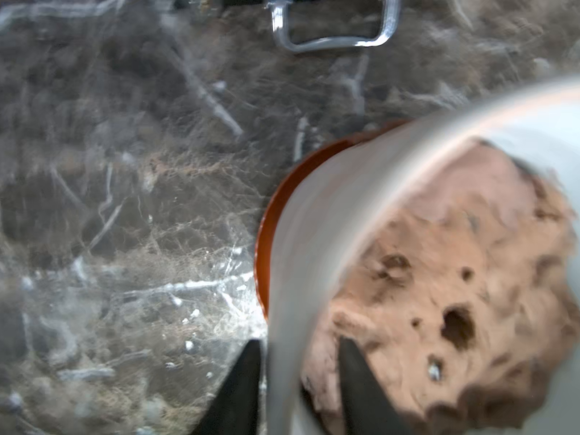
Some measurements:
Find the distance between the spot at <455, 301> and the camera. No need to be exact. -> About 12 cm
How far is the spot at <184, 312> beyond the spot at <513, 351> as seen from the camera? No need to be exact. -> About 11 cm
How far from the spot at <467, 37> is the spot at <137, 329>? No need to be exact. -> About 41 cm
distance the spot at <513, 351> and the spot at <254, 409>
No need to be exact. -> About 15 cm
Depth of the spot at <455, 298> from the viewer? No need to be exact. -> About 12 cm
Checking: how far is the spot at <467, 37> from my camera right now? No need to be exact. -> About 23 cm
